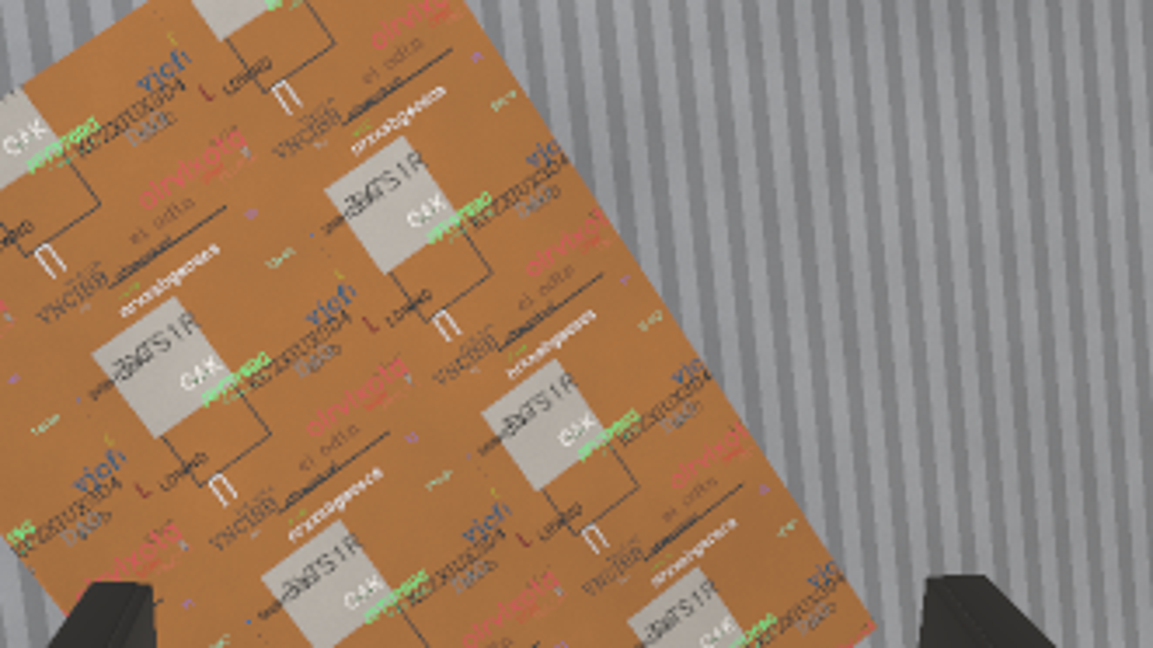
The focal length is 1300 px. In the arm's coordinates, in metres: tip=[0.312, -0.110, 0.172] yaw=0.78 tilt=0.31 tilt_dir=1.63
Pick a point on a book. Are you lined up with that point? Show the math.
Book: pixel (346, 430)
Where the gripper would land: (384, 480)
Gap right in the picture ≈ -0.007 m
Gap up in the picture ≈ 0.011 m
Picture right, in the arm's axes = (cos(yaw), sin(yaw)) = (cos(0.78), sin(0.78)) = (0.711, 0.703)
Picture up, in the arm's axes = (-sin(yaw), cos(yaw)) = (-0.703, 0.711)
Move = gap right × picture right + gap up × picture up = -0.007 × (0.711, 0.703) + 0.011 × (-0.703, 0.711) = (-0.013, 0.003) m
Goal = tip + move = (0.312, -0.110) + (-0.013, 0.003) = (0.299, -0.107) m
Length of the move = √((-0.013)² + 0.003²) = 0.013 m
Lined up (within 0.02 m)? 0.013 < 0.02, so yes
